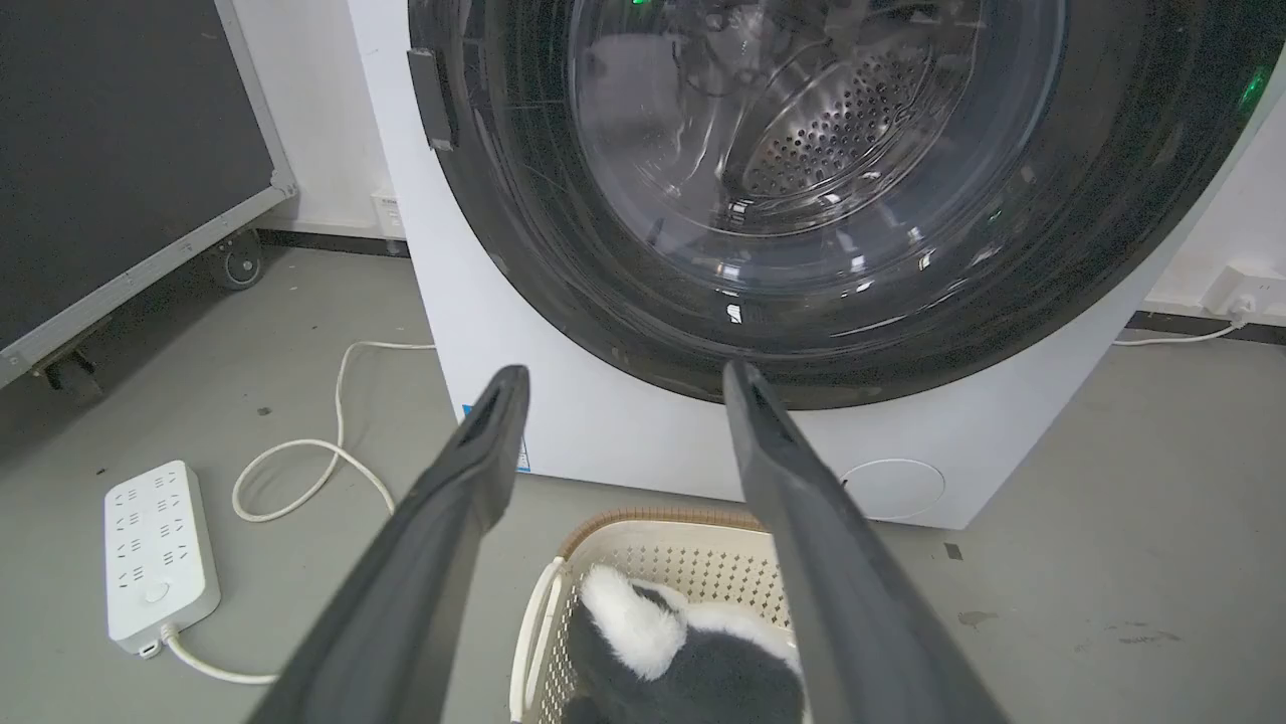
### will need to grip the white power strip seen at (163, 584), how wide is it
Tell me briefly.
To grasp the white power strip seen at (163, 584), the gripper must open about 0.112 m.

